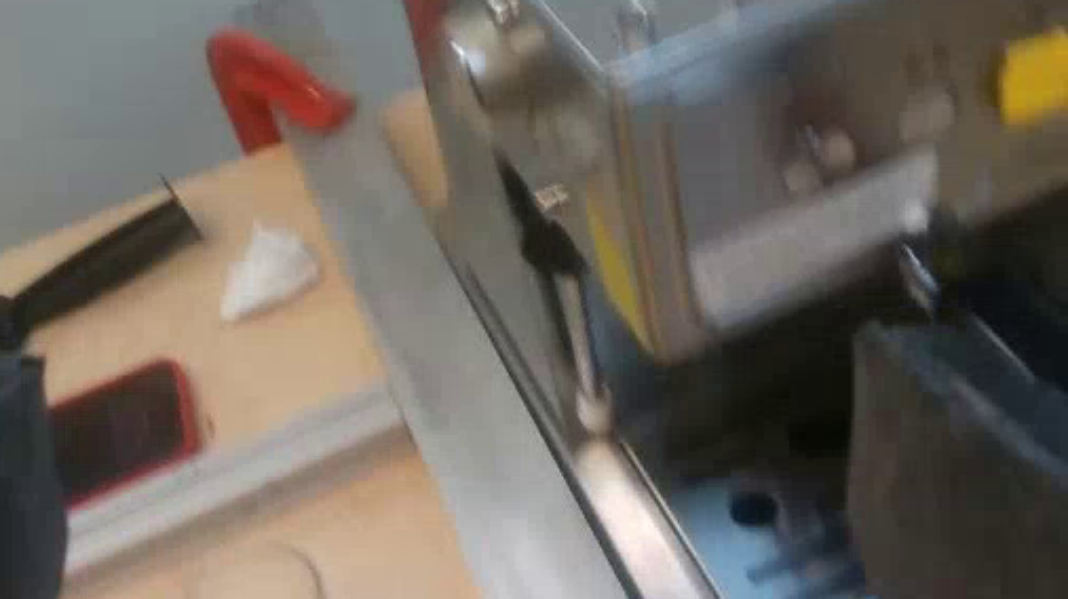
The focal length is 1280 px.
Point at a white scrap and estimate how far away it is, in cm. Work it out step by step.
Position in the image: (277, 264)
Edges: (251, 313), (295, 234)
Size in pixels = sqrt((295 - 251)^2 + (313 - 234)^2) = 90 px
True size: about 5.0 cm
Distance = focal length * true size / size in pixels = 1280 * 5.0 / 90 = 71.1 cm
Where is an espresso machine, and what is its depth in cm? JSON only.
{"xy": [836, 51], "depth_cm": 29.1}
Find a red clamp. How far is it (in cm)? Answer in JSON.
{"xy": [254, 74], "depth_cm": 75.1}
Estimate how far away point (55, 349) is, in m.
0.716
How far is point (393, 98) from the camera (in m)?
0.874
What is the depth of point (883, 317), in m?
0.537
